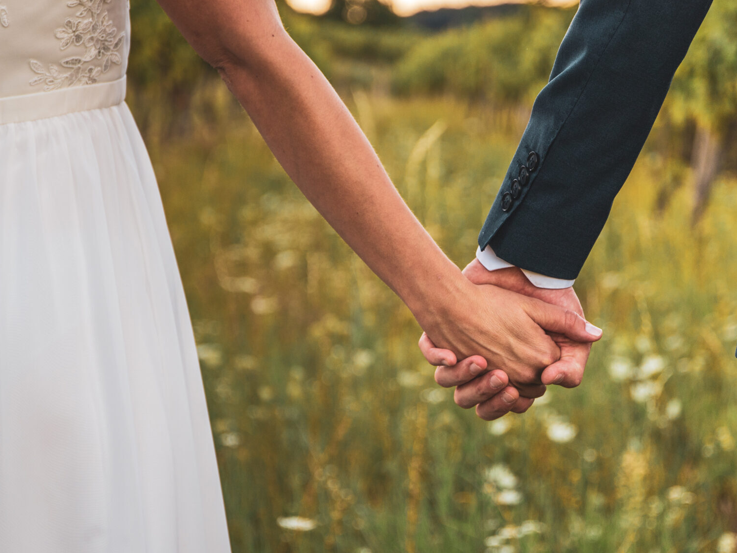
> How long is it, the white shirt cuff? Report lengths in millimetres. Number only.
76
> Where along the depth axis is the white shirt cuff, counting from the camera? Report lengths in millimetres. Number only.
898
